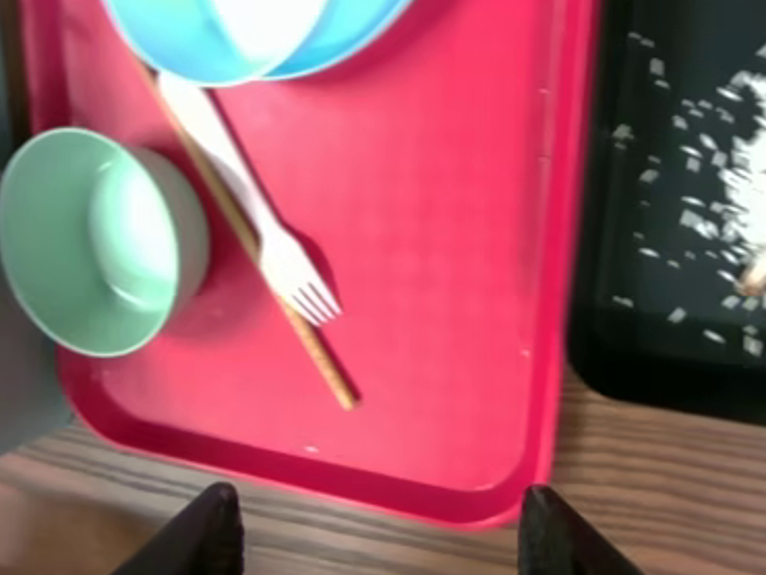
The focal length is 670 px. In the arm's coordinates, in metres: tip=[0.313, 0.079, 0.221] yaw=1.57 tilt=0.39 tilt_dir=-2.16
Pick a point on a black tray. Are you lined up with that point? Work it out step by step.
Black tray: at (644, 360)
Going straight down, the gripper lands at: (543, 244)
Offset right in the image ~ 0.048 m
Offset up in the image ~ -0.050 m
Image right, in the arm's axes = (cos(yaw), sin(yaw)) = (cos(1.57), sin(1.57)) = (0.001, 1.000)
Image up, in the arm's axes = (-sin(yaw), cos(yaw)) = (-1.000, 0.001)
Move = offset right * image right + offset up * image up = 0.048 * (0.001, 1.000) + (-0.050) * (-1.000, 0.001) = (0.050, 0.048) m
Goal = tip + move = (0.313, 0.079) + (0.050, 0.048) = (0.363, 0.127) m
Distance to move = sqrt(0.050**2 + 0.048**2) = 0.069 m
Lined up (within 0.02 m)? 0.069 >= 0.02, so no
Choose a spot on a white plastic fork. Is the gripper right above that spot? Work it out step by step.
White plastic fork: at (290, 271)
Going straight down, the gripper lands at: (543, 244)
Offset right in the image ~ -0.126 m
Offset up in the image ~ -0.022 m
Image right, in the arm's axes = (cos(yaw), sin(yaw)) = (cos(1.57), sin(1.57)) = (0.001, 1.000)
Image up, in the arm's axes = (-sin(yaw), cos(yaw)) = (-1.000, 0.001)
Move = offset right * image right + offset up * image up = -0.126 * (0.001, 1.000) + (-0.022) * (-1.000, 0.001) = (0.022, -0.126) m
Goal = tip + move = (0.313, 0.079) + (0.022, -0.126) = (0.335, -0.047) m
Distance to move = sqrt(0.022**2 + (-0.126)**2) = 0.128 m
Lined up (within 0.02 m)? 0.128 >= 0.02, so no
